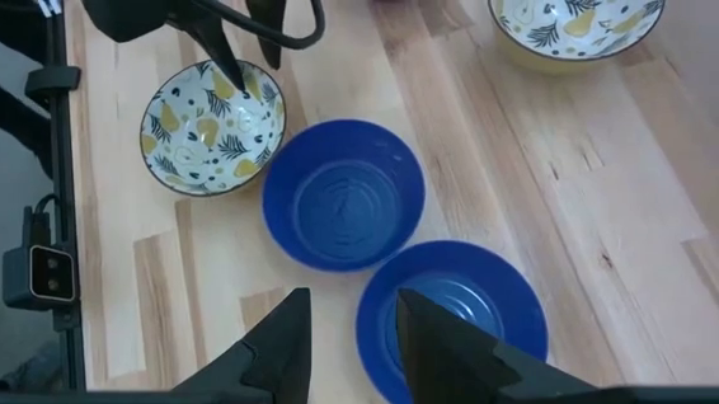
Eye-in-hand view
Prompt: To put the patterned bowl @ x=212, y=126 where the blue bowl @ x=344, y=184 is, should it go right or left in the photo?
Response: Right.

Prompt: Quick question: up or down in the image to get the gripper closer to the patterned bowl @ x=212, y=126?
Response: Up.

